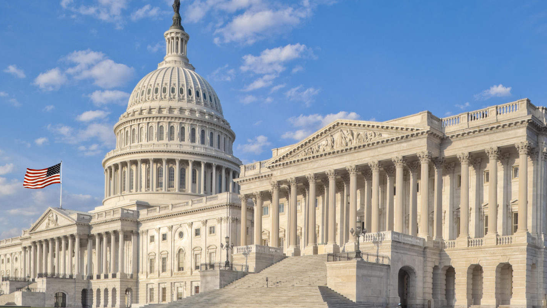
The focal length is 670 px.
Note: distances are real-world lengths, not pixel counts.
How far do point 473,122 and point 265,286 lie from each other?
78.8 ft

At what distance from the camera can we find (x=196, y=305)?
55.0m

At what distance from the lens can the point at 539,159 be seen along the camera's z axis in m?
58.7

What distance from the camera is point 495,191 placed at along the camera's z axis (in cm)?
5932

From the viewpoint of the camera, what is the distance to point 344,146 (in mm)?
69330

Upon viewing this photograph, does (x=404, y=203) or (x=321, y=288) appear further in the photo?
(x=404, y=203)

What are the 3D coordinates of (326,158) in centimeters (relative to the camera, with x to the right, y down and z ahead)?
(559, 50, 7170)

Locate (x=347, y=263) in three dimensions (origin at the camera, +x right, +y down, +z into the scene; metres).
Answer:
(5.72, 8.53, 52.05)

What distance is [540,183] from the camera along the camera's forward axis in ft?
192

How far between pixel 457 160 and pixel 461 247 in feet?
28.1

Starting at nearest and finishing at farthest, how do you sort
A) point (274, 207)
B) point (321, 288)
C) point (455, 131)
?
point (321, 288)
point (455, 131)
point (274, 207)

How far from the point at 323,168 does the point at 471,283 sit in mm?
19601

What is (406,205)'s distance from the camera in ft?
222

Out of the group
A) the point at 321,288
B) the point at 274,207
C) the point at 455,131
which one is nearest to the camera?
the point at 321,288

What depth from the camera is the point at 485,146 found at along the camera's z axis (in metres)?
60.4

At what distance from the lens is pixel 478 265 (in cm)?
5950

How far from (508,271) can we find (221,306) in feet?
83.0

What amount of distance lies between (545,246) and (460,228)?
7.68 meters

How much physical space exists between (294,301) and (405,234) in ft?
52.3

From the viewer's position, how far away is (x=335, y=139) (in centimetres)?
7066

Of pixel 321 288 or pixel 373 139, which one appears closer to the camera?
pixel 321 288

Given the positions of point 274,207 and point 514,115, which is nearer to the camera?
point 514,115

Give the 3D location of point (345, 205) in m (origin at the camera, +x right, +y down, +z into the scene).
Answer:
(7.74, 5.50, 71.74)
